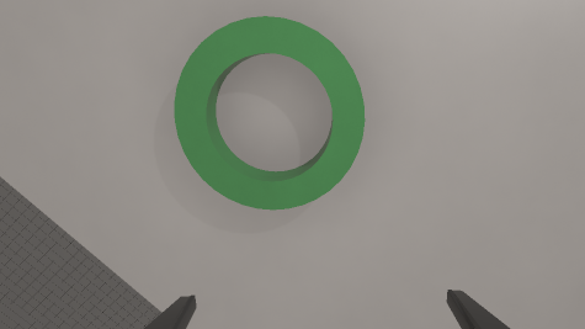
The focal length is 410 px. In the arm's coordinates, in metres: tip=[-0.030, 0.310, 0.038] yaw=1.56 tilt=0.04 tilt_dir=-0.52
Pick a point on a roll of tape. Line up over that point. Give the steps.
Roll of tape: at (207, 133)
Going straight down, the gripper lands at: (322, 191)
Offset right in the picture ≈ -0.070 m
Offset up in the picture ≈ 0.046 m
Picture right, in the arm's axes = (cos(yaw), sin(yaw)) = (cos(1.56), sin(1.56)) = (0.011, 1.000)
Picture up, in the arm's axes = (-sin(yaw), cos(yaw)) = (-1.000, 0.011)
Move = offset right * picture right + offset up * picture up = -0.070 * (0.011, 1.000) + 0.046 * (-1.000, 0.011) = (-0.047, -0.069) m
Target = tip + move = (-0.030, 0.310) + (-0.047, -0.069) = (-0.077, 0.241) m
Distance to move = sqrt((-0.047)^2 + (-0.069)^2) = 0.083 m
Lined up before moving (within 0.02 m)? 0.083 >= 0.02, so no
